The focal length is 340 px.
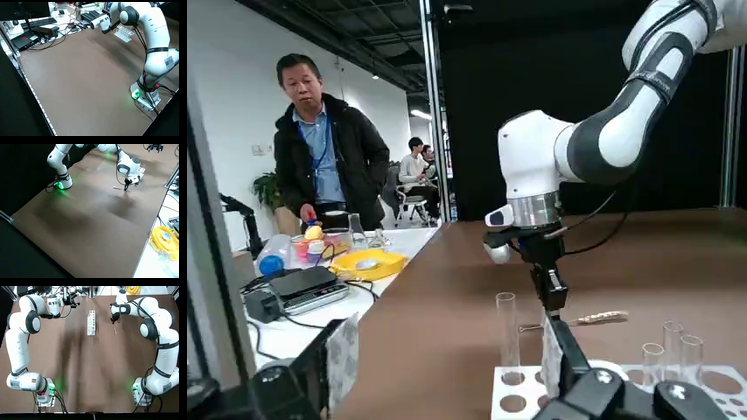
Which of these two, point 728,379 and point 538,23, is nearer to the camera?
point 728,379

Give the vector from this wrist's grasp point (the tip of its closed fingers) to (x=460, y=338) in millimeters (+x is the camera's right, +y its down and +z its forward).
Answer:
(-6, 162, 425)

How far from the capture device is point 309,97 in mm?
1433

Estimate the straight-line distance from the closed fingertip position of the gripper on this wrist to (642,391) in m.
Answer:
0.083

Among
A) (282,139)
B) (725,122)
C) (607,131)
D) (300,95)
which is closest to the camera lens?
(607,131)

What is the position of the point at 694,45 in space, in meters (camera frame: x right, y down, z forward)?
(0.324, -0.242, 0.482)

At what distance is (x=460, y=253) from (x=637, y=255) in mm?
502

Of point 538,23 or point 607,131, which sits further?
point 538,23

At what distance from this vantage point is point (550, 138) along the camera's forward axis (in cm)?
48.3

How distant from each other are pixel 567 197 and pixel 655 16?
0.991m

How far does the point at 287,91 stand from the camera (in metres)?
1.431

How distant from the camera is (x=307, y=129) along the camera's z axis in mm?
1495

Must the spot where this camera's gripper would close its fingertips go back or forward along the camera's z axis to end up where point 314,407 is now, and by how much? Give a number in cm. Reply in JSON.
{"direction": "back", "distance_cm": 4.9}

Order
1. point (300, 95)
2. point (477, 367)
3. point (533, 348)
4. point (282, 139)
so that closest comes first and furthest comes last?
point (477, 367) < point (533, 348) < point (300, 95) < point (282, 139)

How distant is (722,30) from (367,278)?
88.9 cm

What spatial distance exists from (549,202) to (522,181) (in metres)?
0.050

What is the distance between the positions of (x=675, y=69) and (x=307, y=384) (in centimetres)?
54.3

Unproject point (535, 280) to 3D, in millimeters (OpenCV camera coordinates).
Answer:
(104, 102, 528)

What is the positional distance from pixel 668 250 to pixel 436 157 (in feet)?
3.119

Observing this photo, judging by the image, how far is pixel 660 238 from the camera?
1025mm

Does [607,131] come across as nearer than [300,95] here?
Yes

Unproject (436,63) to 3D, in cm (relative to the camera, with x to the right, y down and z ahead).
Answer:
(-13.1, -62.5, 139.7)

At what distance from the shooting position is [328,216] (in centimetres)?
129.2

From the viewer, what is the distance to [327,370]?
0.118 metres

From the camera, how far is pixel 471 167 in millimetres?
1484

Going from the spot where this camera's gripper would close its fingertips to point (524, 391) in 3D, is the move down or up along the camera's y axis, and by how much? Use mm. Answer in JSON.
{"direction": "down", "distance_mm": 111}

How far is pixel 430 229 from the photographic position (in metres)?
1.440
